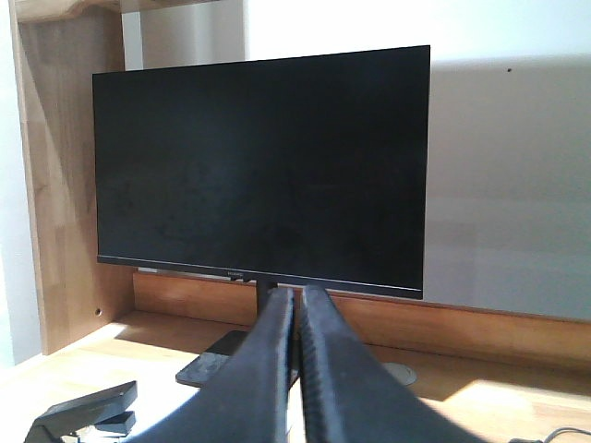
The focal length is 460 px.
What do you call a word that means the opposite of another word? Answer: A word that means the opposite of another is called an antonym.
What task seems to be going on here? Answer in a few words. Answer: Reaching toward a desk
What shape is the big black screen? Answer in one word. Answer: Rectangular
What's the 3D distance the spot at [354, 134] to the dark monitor at [263, 166], in centimetres? No need to be exact. Answer: 14 cm
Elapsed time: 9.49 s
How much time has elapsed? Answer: The elapsed time is 9.49 s.
Range to the dark monitor at [263, 166], in centimetres? No need to be exact. Answer: 66 cm
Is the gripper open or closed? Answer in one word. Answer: Closed
Which sits in front relative to the camera, the spot at [351, 359] or the spot at [379, 279]? Answer: the spot at [351, 359]
